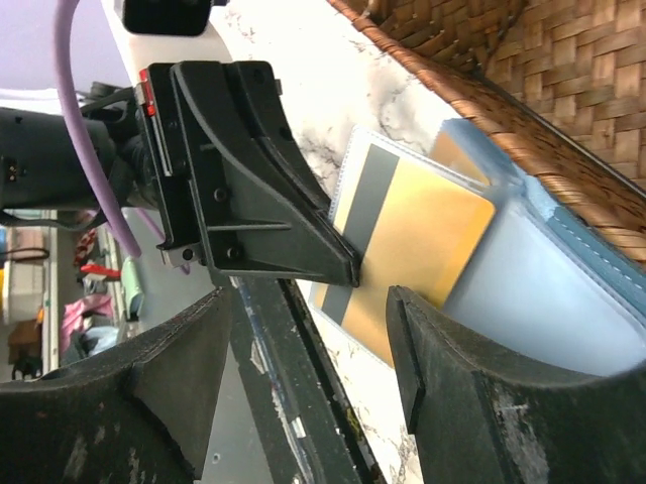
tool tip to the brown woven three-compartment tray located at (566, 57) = 14.4 cm.
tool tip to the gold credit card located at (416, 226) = 4.7 cm.
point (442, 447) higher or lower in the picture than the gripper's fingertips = Lower.
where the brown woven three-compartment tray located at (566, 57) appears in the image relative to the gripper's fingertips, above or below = Above.
